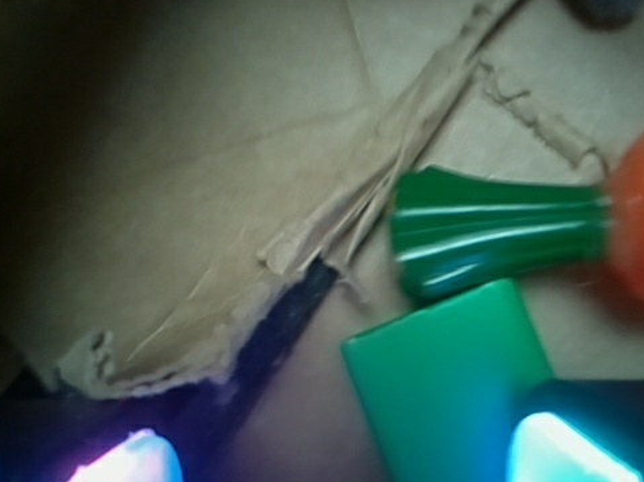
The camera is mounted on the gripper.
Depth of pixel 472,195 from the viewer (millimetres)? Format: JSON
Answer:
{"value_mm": 66}
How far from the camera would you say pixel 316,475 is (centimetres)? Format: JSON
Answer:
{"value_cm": 8.1}
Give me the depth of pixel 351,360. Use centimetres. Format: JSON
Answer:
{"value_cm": 7.0}
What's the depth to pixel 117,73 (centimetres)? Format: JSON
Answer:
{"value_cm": 9.9}
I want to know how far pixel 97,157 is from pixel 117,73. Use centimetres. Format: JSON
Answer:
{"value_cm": 1.9}
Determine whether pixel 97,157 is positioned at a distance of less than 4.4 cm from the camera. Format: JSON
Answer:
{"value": false}
